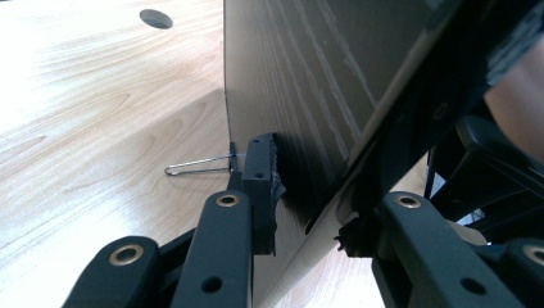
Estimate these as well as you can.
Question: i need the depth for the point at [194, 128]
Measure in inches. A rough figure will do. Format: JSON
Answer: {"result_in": 13}

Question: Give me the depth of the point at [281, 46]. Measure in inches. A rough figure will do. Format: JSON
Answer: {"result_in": 4}

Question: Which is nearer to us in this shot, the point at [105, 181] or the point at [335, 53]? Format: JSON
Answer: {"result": "point at [335, 53]"}

